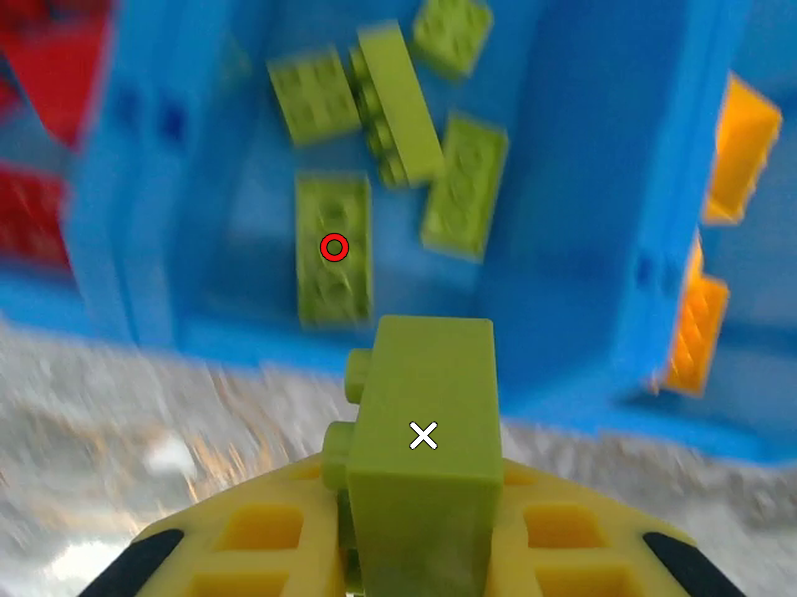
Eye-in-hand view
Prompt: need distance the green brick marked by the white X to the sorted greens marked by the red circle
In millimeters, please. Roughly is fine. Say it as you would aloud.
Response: One hundred sixty millimetres.

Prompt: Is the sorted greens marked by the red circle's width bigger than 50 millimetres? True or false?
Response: False.

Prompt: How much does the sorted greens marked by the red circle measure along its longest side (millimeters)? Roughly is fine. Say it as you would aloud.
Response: Sixty-five millimetres.

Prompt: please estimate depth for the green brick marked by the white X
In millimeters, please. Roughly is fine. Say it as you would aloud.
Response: Sixty-two millimetres.

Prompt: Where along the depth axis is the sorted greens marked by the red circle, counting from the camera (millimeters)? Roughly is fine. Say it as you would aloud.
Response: Two hundred thirteen millimetres.

